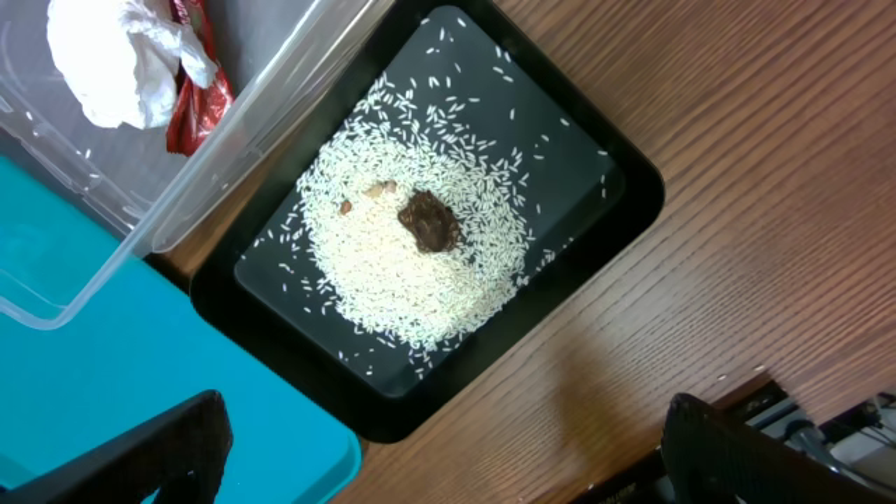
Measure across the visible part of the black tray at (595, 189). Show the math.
Real size: about 27.8 cm
Edge pixels: (275, 370), (561, 74)
Size in the image = sqrt((561 - 275)^2 + (370 - 74)^2) = 412 px
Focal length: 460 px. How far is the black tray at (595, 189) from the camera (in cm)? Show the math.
Depth = focal length * real size / size in the image = 460 * 27.8 / 412 = 31.0 cm
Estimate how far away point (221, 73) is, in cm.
27.0
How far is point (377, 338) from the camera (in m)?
0.35
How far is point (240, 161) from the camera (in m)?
0.29
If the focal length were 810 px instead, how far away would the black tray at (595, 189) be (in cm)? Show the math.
Depth = focal length * real size / size in the image = 810 * 27.8 / 412 = 54.7 cm
